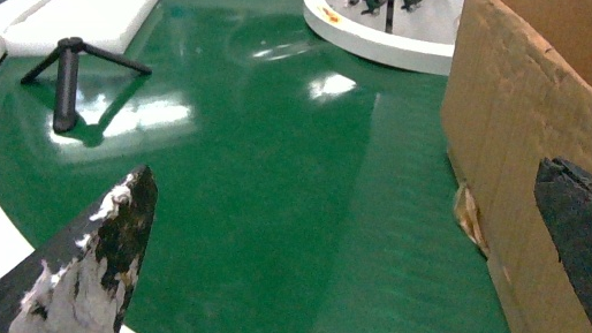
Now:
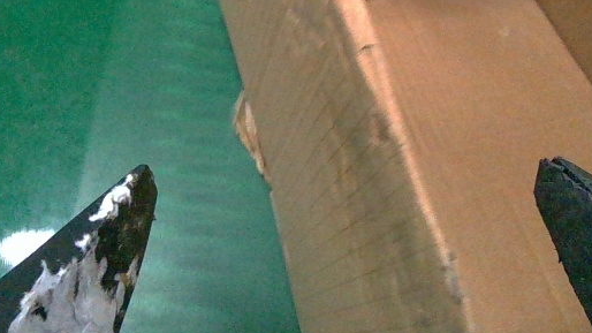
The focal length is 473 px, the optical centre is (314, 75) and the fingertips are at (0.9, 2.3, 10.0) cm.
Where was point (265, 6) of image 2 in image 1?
[484, 91]
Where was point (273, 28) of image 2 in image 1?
[490, 99]
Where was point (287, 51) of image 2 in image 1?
[500, 104]
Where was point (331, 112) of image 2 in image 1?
[534, 108]
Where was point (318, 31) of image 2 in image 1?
[520, 67]
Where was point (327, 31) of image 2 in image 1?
[526, 61]
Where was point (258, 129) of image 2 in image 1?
[476, 199]
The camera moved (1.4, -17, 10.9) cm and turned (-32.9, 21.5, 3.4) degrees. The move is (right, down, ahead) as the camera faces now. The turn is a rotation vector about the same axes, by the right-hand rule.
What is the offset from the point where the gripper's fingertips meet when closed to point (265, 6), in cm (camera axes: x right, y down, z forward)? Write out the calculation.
Match in image 1: (484, 91)
Lens distortion: small
With the camera's turn undone = (484, 91) rotated by (32.9, -21.5, -3.4) degrees = (299, -209)
Shift in y = -209 − 6 = -215 px
Pixels from centre = -209 − 75 = -284 px
Depth = (focal length × move down − pixels from centre × move ahead) ÷ shift = (473 × (-17) − (-284) × 10.9) ÷ (-215) = (-8041 − (-3095.6)) ÷ (-215) = -4945.4 ÷ (-215) = 23.0 cm
Right of the camera = (x − centre x) × depth ÷ focal length = (265 − 314) × 23.0 ÷ 473 = -2.4 cm
Down from the camera = (y − centre y) × depth ÷ focal length = (6 − 75) × 23.0 ÷ 473 = -3.4 cm
From the fingertips = (right, down, depth) − fingertips = (-2.4, -3.4, 23.0) − (0.9, 2.3, 10.0) = (-3.3, -5.7, 13.0) cm
Between the fingers? no
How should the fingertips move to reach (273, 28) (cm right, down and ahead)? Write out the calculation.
Match in image 1: (490, 99)
Lens distortion: small
With the camera's turn undone = (490, 99) rotated by (32.9, -21.5, -3.4) degrees = (304, -199)
Shift in y = -199 − 28 = -227 px
Pixels from centre = -199 − 75 = -274 px
Depth = (focal length × move down − pixels from centre × move ahead) ÷ shift = (473 × (-17) − (-274) × 10.9) ÷ (-227) = (-8041 − (-2986.6)) ÷ (-227) = -5054.4 ÷ (-227) = 22.3 cm
Right of the camera = (x − centre x) × depth ÷ focal length = (273 − 314) × 22.3 ÷ 473 = -1.9 cm
Down from the camera = (y − centre y) × depth ÷ focal length = (28 − 75) × 22.3 ÷ 473 = -2.2 cm
From the fingertips = (right, down, depth) − fingertips = (-1.9, -2.2, 22.3) − (0.9, 2.3, 10.0) = (-2.8, -4.5, 12.3) cm
Between the fingers? no
